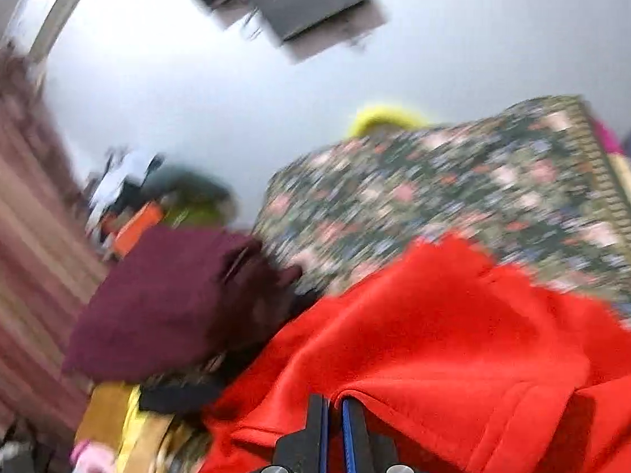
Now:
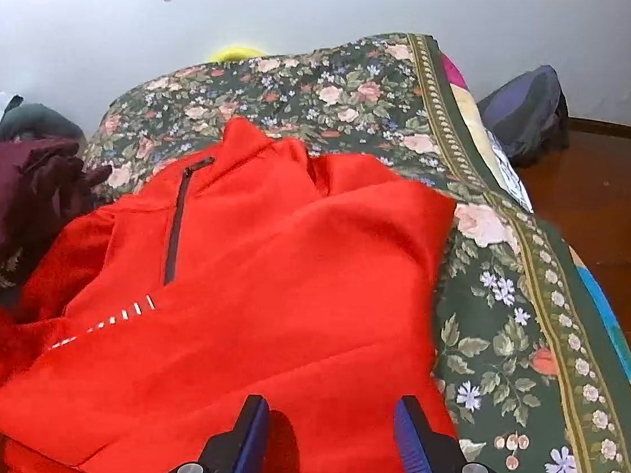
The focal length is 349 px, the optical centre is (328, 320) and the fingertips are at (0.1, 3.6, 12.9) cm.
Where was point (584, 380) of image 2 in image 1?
out of view
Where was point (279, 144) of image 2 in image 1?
[504, 269]
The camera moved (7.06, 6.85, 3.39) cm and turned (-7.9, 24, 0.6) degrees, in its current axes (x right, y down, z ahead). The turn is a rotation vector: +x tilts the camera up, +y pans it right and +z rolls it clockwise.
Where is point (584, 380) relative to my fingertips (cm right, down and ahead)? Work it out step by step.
Match in image 1: out of view, so can't triangulate
Estimated depth ≈ 15.8 cm
Right of the camera ≈ 14.6 cm
Down from the camera ≈ 3.4 cm
From the fingertips = (right, down, depth) − fingertips = (14.6, 3.4, 15.8) − (0.1, 3.6, 12.9) = (14.5, -0.2, 2.9) cm
Between the fingers? no
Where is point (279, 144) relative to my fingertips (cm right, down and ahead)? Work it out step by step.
Match in image 1: (504, 269)
Lens distortion: too large to triangulate
Estimated depth ≈ 26.2 cm
Right of the camera ≈ -4.1 cm
Down from the camera ≈ -14.7 cm
From the fingertips = (right, down, depth) − fingertips = (-4.1, -14.7, 26.2) − (0.1, 3.6, 12.9) = (-4.2, -18.3, 13.3) cm
Between the fingers? no
